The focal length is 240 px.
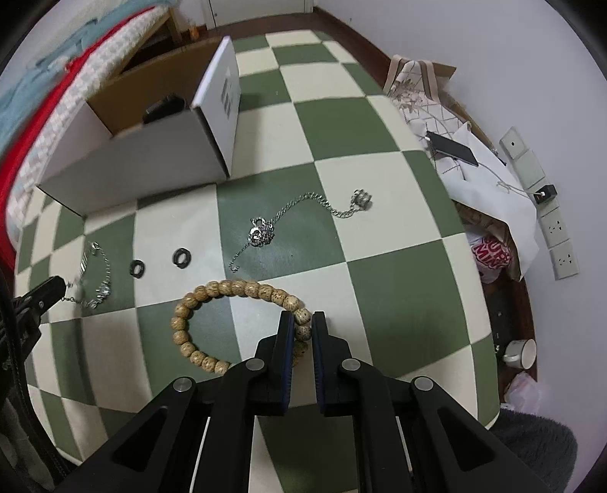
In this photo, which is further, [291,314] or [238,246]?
[238,246]

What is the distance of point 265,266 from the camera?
147mm

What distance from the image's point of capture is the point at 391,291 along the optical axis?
0.141 metres

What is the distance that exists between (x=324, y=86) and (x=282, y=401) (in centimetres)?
26.5

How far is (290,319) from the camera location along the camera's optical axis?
0.371 ft

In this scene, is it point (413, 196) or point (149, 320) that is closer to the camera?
point (149, 320)

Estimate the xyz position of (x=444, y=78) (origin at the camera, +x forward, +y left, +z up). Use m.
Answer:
(0.513, -0.450, 0.550)

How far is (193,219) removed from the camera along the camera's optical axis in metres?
0.159

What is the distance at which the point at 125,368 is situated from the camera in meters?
0.122

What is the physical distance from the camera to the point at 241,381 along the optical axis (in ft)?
0.205

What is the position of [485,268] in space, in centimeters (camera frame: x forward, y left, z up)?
(46.7, -46.1, -4.9)

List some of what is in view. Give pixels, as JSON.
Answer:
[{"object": "wooden bead bracelet", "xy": [235, 320]}]

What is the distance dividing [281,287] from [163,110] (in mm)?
196

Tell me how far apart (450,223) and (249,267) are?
0.152 meters

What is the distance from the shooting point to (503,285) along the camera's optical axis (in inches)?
21.98

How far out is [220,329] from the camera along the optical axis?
134mm

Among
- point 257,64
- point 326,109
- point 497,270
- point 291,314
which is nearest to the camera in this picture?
point 291,314

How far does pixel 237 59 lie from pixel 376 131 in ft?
0.734
